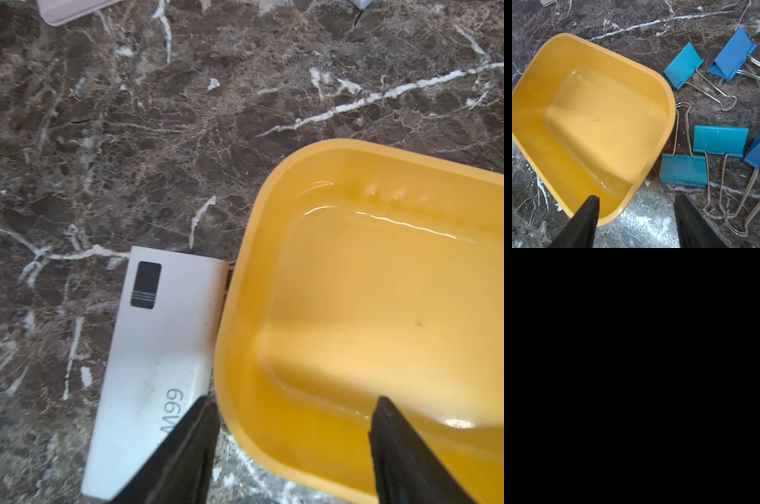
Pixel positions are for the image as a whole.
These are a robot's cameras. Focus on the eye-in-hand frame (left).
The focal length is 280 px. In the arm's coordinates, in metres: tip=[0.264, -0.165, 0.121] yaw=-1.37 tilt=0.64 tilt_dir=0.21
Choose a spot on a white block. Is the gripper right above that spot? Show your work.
White block: at (159, 340)
Going straight down, the gripper lands at: (295, 354)
Error right in the image ≈ -0.085 m
Error up in the image ≈ 0.011 m
Image right, in the arm's axes = (cos(yaw), sin(yaw)) = (cos(-1.37), sin(-1.37)) = (0.199, -0.980)
Image up, in the arm's axes = (-sin(yaw), cos(yaw)) = (0.980, 0.199)
Move = error right · image right + error up · image up = -0.085 · (0.199, -0.980) + 0.011 · (0.980, 0.199) = (-0.006, 0.085) m
Goal = tip + move = (0.264, -0.165) + (-0.006, 0.085) = (0.258, -0.080) m
Length of the move = √((-0.006)² + 0.085²) = 0.085 m
Lined up (within 0.02 m)? 0.085 ≥ 0.02, so no
